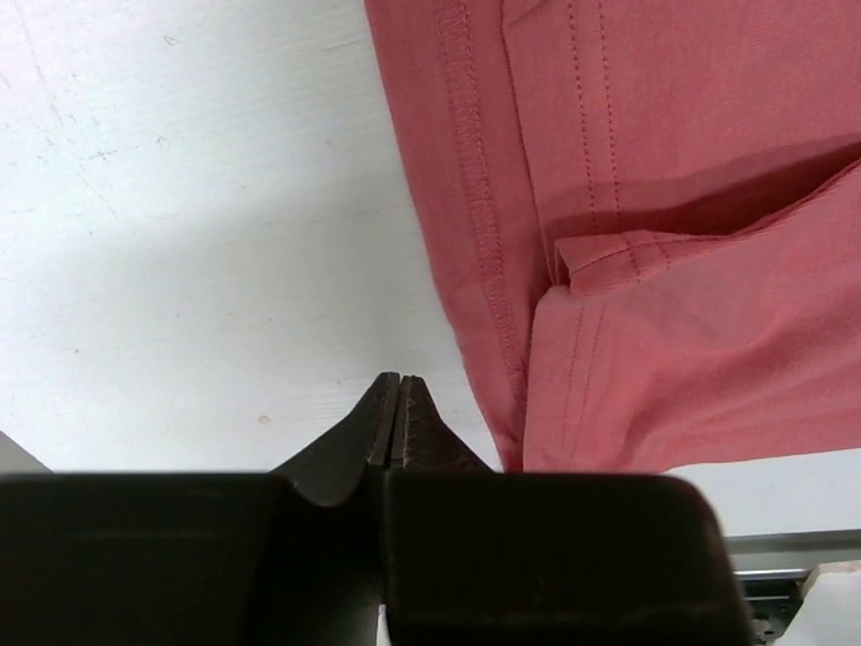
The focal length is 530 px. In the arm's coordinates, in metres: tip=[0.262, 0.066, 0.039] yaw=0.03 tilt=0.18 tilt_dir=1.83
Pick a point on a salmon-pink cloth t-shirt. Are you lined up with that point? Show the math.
Salmon-pink cloth t-shirt: at (635, 168)
Spot straight below the gripper: (408, 318)
Gap right in the image ~ 0.058 m
Gap up in the image ~ 0.055 m
Image right, in the arm's axes = (cos(yaw), sin(yaw)) = (cos(0.03), sin(0.03)) = (1.000, 0.030)
Image up, in the arm's axes = (-sin(yaw), cos(yaw)) = (-0.030, 1.000)
Move = gap right * image right + gap up * image up = 0.058 * (1.000, 0.030) + 0.055 * (-0.030, 1.000) = (0.056, 0.057) m
Target = tip + move = (0.262, 0.066) + (0.056, 0.057) = (0.318, 0.123) m
Length of the move = sqrt(0.056**2 + 0.057**2) = 0.080 m
Lined up (within 0.02 m)? 0.080 >= 0.02, so no
